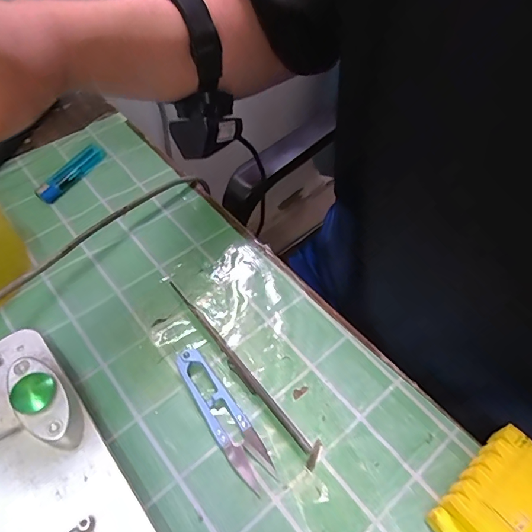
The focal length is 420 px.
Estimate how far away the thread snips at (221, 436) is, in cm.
28.2
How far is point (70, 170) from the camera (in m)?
0.401
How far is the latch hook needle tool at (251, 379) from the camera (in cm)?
30.2
